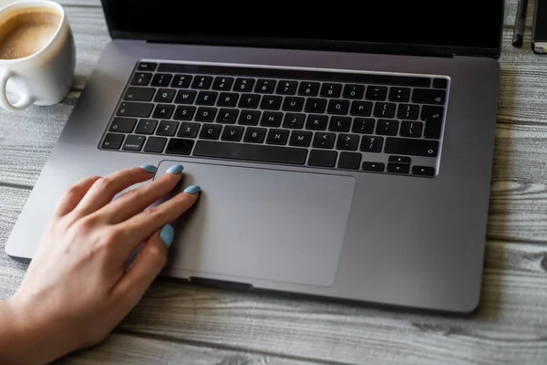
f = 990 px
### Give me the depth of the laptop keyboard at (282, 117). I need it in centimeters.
82.9

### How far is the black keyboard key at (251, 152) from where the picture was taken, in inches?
31.9

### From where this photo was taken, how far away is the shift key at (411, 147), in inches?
31.0

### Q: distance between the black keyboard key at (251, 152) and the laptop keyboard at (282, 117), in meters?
0.043

